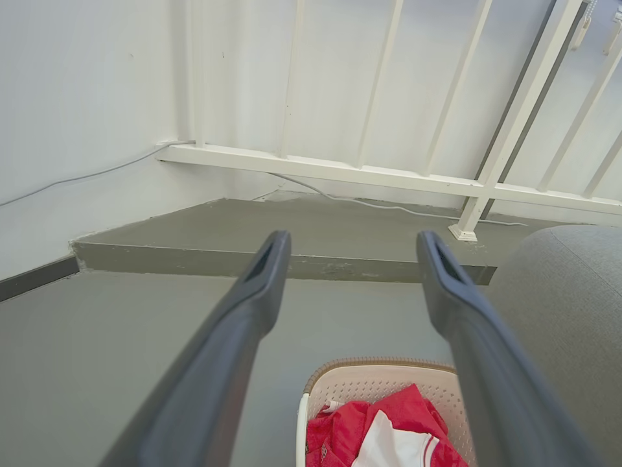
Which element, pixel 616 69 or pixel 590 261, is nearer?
pixel 590 261

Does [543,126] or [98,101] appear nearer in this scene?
[98,101]

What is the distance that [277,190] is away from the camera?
1.070m

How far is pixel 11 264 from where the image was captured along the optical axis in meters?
0.647

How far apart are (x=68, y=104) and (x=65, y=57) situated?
0.257 ft

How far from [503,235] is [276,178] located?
80.2cm

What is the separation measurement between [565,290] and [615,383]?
15.2 centimetres

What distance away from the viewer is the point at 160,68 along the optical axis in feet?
2.185

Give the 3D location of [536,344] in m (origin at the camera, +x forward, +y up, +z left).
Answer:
(0.537, -0.202, -0.407)

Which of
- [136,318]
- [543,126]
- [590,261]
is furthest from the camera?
[543,126]

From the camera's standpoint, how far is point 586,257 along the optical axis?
0.499 metres

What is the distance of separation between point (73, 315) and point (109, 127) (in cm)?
38.0

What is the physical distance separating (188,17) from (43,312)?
651 millimetres

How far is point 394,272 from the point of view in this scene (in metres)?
0.853

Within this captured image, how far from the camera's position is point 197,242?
2.575 ft

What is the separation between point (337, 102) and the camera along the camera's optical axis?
0.973 m

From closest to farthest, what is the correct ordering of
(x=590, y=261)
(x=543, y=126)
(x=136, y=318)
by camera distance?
(x=590, y=261) → (x=136, y=318) → (x=543, y=126)

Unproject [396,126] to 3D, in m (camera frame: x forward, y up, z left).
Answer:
(0.982, 0.342, -0.271)

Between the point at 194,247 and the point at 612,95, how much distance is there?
4.052 feet

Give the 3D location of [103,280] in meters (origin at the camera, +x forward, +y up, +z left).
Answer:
(0.745, -0.104, 0.460)

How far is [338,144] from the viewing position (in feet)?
3.442

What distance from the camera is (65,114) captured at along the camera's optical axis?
587 millimetres

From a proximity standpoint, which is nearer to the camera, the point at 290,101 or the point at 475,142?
the point at 290,101
